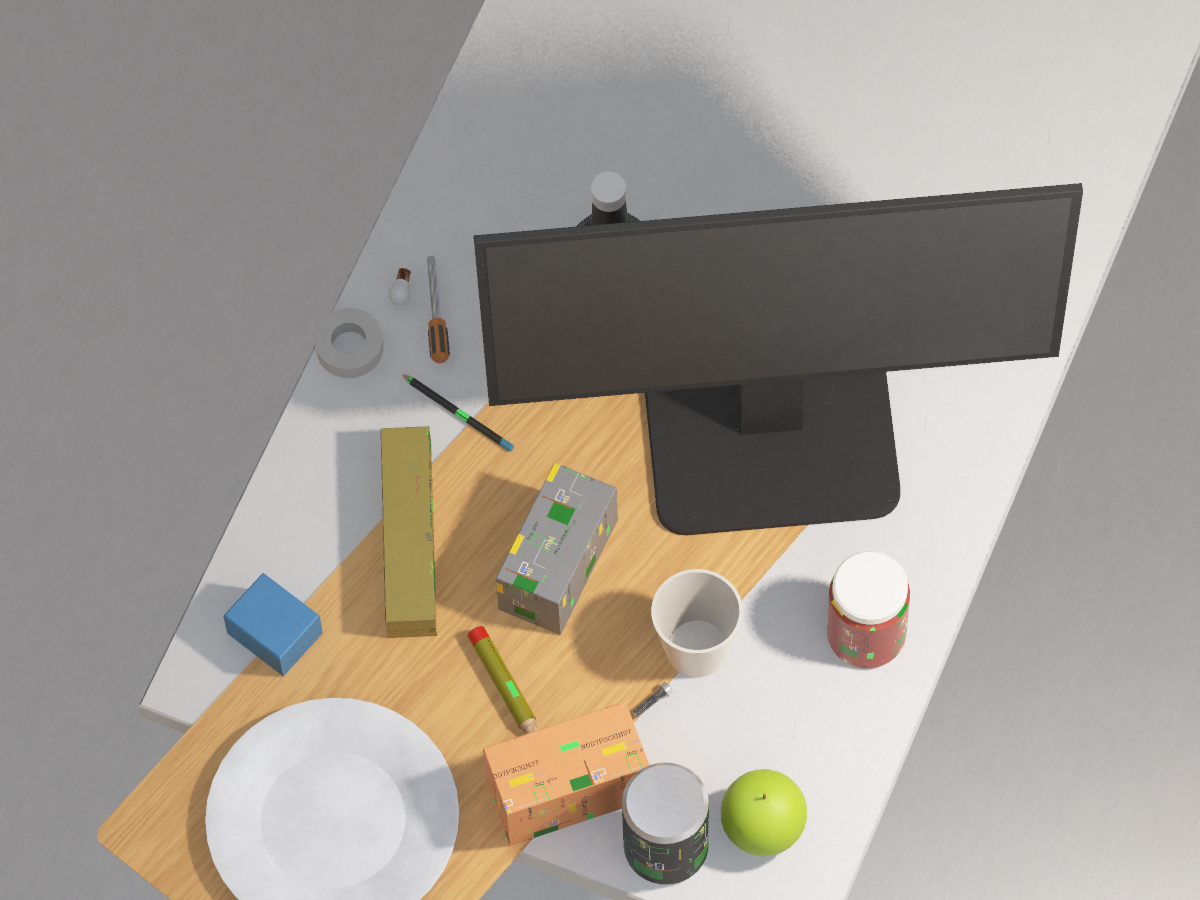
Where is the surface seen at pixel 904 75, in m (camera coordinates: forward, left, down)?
(4.629, -0.285, -0.350)

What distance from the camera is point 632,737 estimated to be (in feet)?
14.003

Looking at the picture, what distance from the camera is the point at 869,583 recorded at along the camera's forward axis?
4.289 m

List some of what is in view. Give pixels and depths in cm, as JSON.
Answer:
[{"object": "pen", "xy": [458, 412], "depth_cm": 448.1}]

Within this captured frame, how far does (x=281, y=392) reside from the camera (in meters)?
5.247

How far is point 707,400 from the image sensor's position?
4.478 m

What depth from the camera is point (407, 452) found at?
14.536 feet

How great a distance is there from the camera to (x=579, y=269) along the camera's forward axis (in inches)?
162.08

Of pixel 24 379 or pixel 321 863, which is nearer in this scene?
pixel 321 863

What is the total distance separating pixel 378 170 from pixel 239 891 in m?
1.276

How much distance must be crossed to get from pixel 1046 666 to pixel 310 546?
987 millimetres

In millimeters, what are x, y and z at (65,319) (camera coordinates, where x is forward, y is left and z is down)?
(5289, 572, -140)

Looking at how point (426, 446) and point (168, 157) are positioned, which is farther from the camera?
point (168, 157)

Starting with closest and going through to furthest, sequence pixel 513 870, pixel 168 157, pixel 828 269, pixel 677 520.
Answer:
pixel 828 269 → pixel 677 520 → pixel 513 870 → pixel 168 157

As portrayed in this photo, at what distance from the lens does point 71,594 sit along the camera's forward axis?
5.153 m

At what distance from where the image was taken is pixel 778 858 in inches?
169.40

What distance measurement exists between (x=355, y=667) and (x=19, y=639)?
2.761 feet

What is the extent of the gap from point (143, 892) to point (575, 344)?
1038 millimetres
